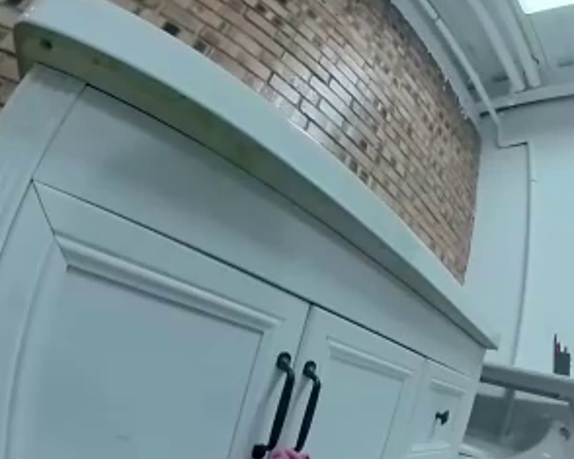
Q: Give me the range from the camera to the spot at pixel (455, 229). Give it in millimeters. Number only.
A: 1609
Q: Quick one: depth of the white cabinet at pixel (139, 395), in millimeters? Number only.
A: 208
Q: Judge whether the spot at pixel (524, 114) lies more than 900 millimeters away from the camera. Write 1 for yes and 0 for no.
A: 1
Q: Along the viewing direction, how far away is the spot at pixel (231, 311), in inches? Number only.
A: 10.7
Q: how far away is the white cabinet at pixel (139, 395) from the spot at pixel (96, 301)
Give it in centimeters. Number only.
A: 8.7
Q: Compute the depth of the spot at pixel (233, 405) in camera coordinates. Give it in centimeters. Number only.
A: 25.4
